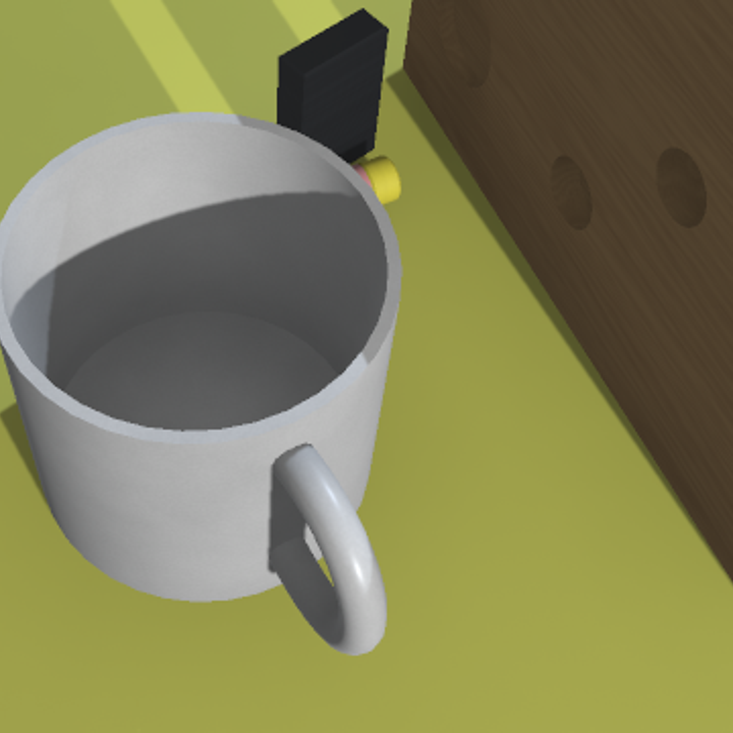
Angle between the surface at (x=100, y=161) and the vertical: 0°
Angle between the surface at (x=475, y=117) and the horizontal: 90°
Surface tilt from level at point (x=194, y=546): 90°
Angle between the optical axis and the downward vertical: 33°
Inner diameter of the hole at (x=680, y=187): 19 mm
